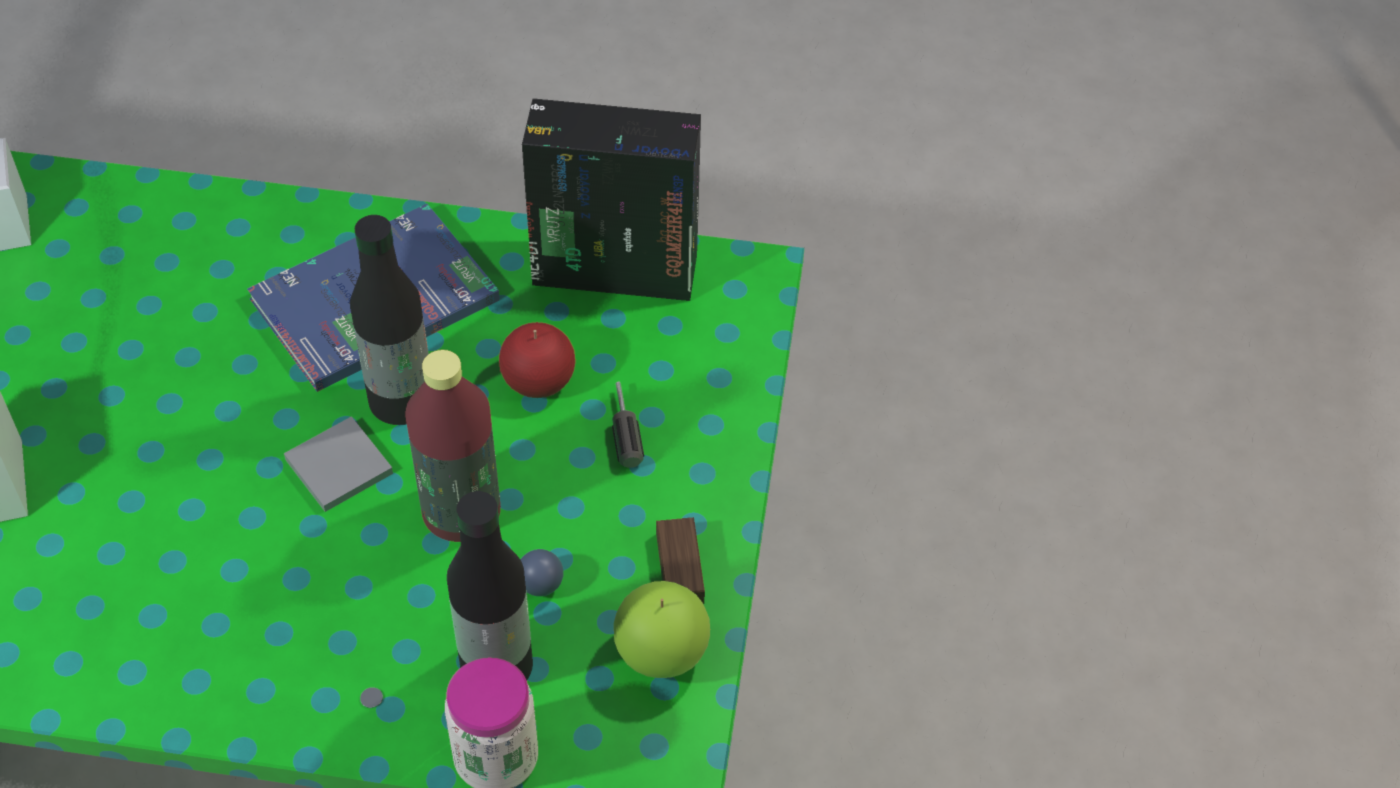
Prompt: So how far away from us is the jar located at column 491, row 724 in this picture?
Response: 4.8 feet

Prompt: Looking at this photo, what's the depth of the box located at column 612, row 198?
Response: 5.7 feet

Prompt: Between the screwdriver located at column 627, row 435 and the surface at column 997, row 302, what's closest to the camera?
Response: the screwdriver located at column 627, row 435

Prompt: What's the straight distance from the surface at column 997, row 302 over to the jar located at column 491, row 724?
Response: 4.9 feet

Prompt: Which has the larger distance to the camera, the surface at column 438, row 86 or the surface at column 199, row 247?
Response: the surface at column 438, row 86

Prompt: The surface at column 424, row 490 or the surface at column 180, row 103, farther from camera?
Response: the surface at column 180, row 103

